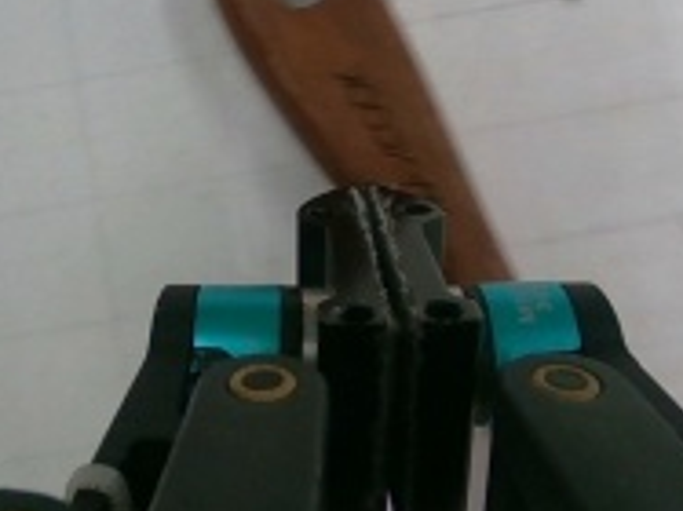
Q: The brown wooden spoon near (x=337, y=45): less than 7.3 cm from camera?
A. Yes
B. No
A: B
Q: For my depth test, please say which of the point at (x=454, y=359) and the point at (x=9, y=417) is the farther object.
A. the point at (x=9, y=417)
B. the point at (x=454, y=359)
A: A
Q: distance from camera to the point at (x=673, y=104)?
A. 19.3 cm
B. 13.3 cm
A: B
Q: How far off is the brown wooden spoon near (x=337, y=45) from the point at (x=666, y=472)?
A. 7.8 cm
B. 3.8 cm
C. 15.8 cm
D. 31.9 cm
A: A
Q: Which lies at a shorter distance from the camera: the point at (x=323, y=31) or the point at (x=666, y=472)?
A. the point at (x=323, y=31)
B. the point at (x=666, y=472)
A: B
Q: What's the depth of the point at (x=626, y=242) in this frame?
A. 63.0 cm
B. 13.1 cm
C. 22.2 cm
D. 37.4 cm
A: B
